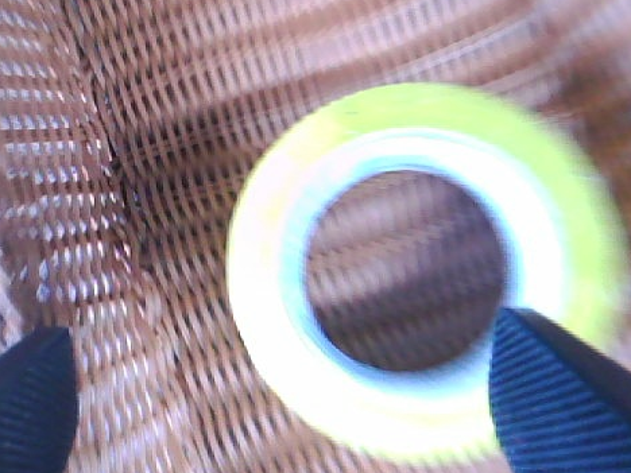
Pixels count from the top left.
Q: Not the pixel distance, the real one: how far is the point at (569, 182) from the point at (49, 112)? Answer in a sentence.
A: Taking depth into account, the point at (569, 182) and the point at (49, 112) are 7.5 inches apart.
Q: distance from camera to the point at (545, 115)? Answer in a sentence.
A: The distance from the camera to the point at (545, 115) comes out to 9.9 inches.
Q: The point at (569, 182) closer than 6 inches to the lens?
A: no
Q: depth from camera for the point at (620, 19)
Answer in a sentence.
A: The depth of the point at (620, 19) is 8.3 inches.
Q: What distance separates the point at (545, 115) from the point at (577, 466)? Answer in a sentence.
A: The segment joining the point at (545, 115) and the point at (577, 466) has a length of 7.5 inches.
